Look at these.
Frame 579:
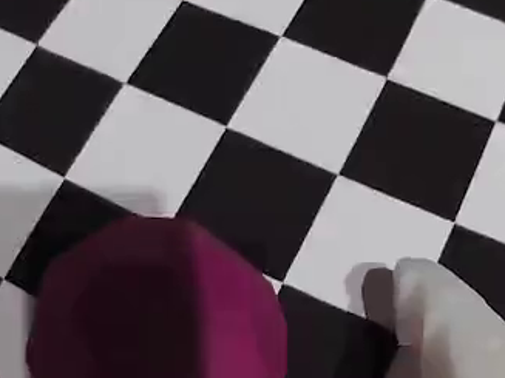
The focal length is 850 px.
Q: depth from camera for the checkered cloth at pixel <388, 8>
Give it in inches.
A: 5.8 inches
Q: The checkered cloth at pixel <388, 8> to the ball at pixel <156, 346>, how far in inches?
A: 3.2 inches
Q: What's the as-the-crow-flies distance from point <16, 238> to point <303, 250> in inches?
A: 1.9 inches
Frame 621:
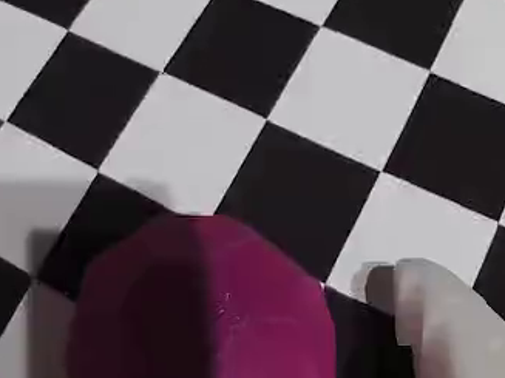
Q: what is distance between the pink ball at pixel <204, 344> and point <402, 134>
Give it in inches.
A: 2.2 inches
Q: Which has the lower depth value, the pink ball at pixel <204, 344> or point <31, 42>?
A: the pink ball at pixel <204, 344>
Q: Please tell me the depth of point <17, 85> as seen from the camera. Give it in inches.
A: 5.6 inches
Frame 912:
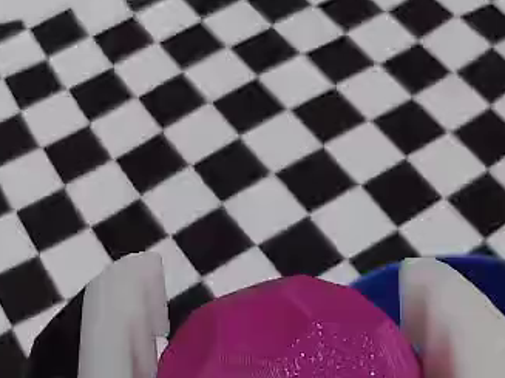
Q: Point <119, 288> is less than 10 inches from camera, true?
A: yes
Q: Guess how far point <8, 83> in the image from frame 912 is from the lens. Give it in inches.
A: 12.2 inches
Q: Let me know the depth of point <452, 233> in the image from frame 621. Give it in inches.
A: 5.0 inches
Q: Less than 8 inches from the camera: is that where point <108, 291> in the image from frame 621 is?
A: yes
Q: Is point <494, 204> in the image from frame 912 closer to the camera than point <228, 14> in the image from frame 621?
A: no
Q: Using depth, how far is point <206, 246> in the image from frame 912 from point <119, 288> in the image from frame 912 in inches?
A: 6.1 inches
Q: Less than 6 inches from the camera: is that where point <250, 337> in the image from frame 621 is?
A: yes
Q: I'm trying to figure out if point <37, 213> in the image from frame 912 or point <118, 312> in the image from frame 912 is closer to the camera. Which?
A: point <118, 312> in the image from frame 912
